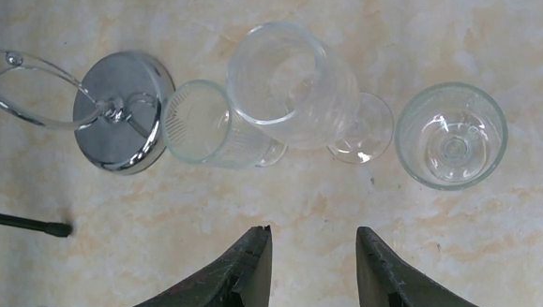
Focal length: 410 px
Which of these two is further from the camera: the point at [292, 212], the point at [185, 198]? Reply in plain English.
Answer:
The more distant is the point at [185, 198].
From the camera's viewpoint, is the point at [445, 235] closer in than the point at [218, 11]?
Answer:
yes
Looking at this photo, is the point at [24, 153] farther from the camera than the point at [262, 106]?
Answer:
yes
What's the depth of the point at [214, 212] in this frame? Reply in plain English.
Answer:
It's roughly 45.0 centimeters from the lens.
